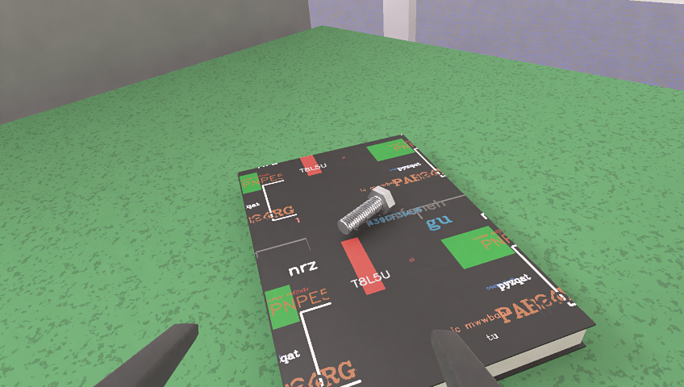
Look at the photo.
What's the distance to the bolt at x=368, y=210 from the camera position in centimeters? Roughly 24.2 centimetres from the viewpoint.
What's the distance to the book at x=394, y=273 from the camera position in centimeters? Roughly 21.4 centimetres from the viewpoint.
What's the distance to point x=338, y=172 from the camera position in centimeters? Roughly 29.9 centimetres from the viewpoint.
What's the distance to point x=144, y=322 from the camera position in centimeters? Roughly 22.3 centimetres from the viewpoint.
What's the distance to point x=636, y=218 from the camera position in centimeters? Roughly 25.9 centimetres from the viewpoint.
